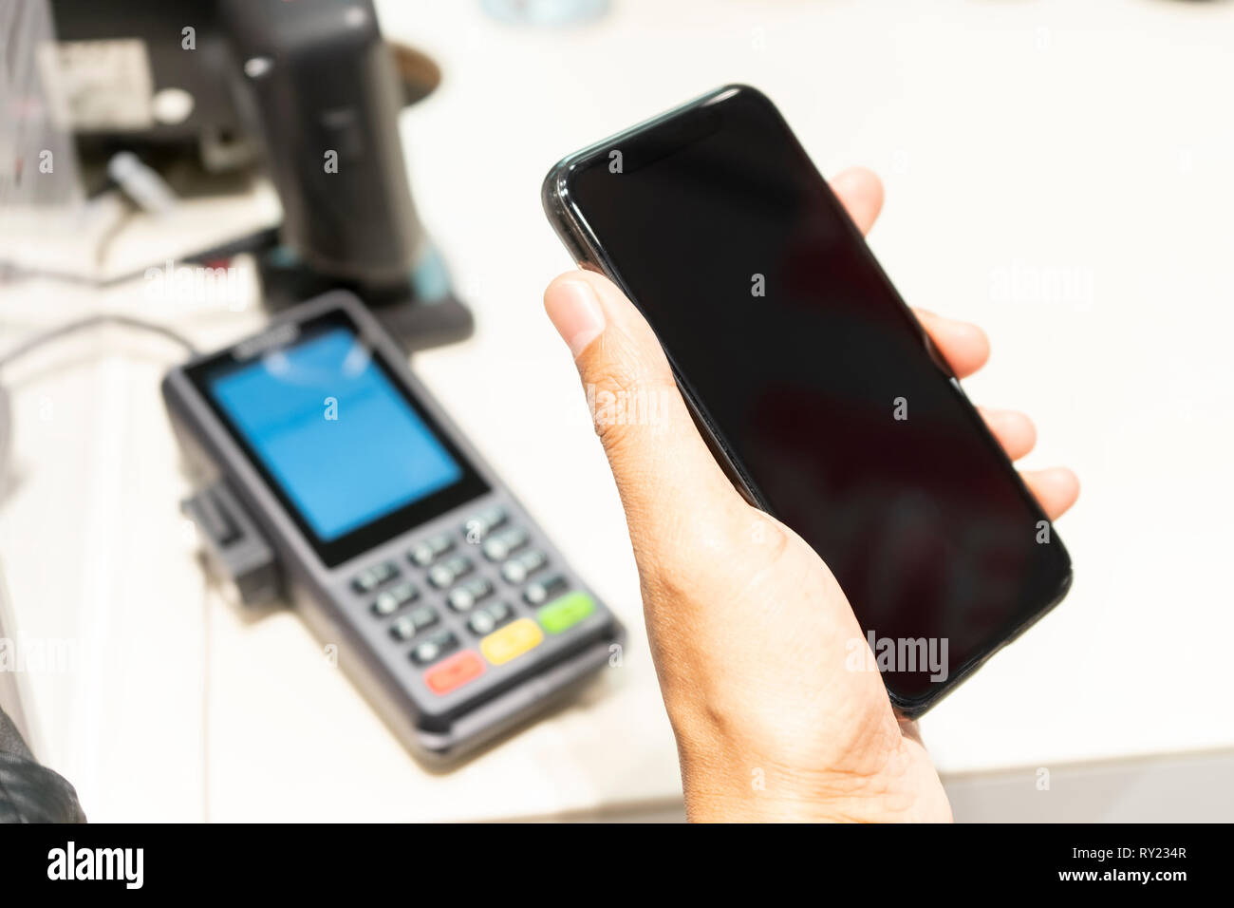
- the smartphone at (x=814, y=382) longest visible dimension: 16.4 cm
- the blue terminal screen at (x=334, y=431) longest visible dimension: 6.3 cm
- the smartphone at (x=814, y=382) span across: 6.2 cm
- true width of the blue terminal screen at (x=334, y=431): 4.4 cm
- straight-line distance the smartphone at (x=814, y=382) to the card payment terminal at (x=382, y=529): 12.3 cm
